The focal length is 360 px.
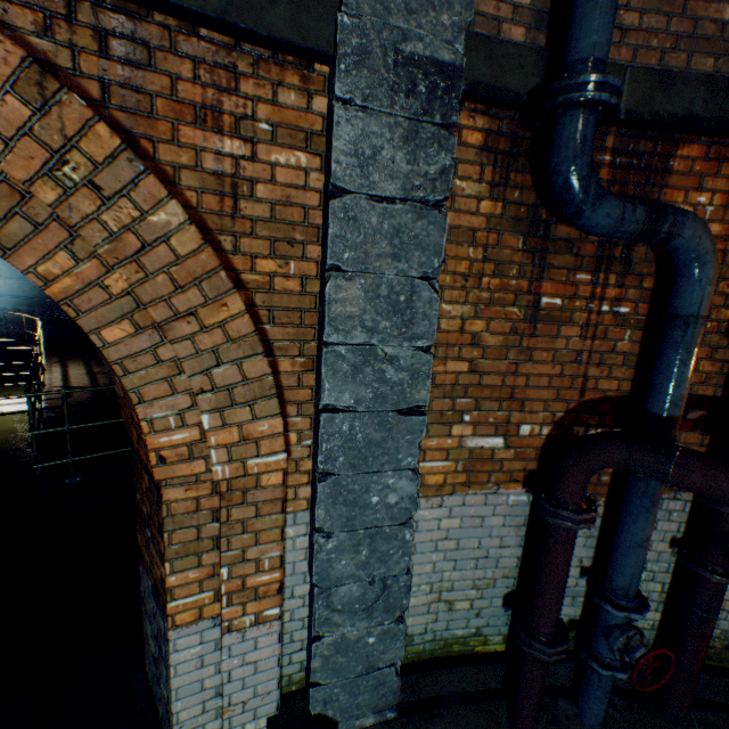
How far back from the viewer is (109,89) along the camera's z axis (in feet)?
5.07

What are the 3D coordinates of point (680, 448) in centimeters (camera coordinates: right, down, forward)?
(168, 44, 193)

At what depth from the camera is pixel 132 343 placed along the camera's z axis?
5.85 ft

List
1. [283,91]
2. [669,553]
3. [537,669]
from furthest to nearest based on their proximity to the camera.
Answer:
[669,553], [537,669], [283,91]

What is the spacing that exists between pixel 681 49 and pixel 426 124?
1.77 meters

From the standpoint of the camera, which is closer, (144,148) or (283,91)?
(144,148)

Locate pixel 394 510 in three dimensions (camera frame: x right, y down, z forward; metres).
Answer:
(0.19, 0.93, 2.33)

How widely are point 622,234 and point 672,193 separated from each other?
80cm

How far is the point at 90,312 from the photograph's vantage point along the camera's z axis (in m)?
1.69

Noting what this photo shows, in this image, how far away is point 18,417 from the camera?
365 inches

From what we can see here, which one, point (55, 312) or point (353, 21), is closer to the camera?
point (353, 21)

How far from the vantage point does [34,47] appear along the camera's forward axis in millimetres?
1414

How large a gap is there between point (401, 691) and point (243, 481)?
7.32ft

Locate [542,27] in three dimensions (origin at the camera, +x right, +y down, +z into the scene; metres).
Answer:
(1.03, -1.94, 2.10)

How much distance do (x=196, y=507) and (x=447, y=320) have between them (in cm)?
189

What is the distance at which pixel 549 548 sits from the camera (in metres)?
2.42

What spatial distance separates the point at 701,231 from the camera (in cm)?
205

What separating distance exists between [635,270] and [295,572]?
3051mm

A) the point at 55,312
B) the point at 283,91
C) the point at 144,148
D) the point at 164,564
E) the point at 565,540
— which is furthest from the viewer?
the point at 55,312

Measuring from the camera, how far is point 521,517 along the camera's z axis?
9.16ft

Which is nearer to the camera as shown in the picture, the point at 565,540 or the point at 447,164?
the point at 447,164

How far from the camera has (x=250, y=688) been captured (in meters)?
2.35

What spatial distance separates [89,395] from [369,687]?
28.4ft
